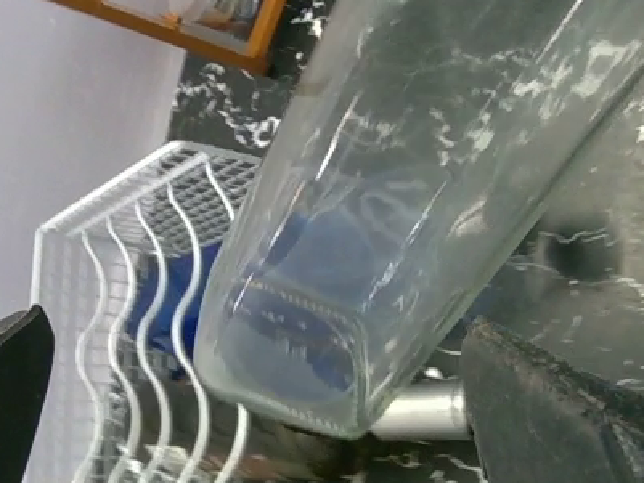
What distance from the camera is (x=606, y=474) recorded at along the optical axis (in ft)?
0.297

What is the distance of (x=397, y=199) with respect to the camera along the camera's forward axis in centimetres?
14.5

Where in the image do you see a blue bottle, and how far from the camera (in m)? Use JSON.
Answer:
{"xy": [175, 294], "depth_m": 0.494}

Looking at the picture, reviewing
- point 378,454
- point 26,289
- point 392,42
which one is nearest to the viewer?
point 392,42

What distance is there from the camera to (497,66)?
5.22 inches

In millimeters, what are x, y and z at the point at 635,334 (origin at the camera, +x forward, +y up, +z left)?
(317, -41, -137)

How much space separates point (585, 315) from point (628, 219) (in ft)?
0.158

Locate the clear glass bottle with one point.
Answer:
[429, 125]

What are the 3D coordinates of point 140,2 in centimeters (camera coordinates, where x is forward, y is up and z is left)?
(66.7, 23.4, 17.8)

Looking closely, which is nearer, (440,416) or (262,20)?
(440,416)

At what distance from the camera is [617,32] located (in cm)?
12.9

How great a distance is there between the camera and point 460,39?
13.0cm

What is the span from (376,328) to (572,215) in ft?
0.728

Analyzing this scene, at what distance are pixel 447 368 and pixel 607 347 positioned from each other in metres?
0.090

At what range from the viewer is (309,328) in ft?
0.514

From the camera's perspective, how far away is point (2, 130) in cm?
62.8

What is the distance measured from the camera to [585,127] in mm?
137

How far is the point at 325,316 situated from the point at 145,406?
0.363 m

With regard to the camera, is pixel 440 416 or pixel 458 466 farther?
pixel 458 466
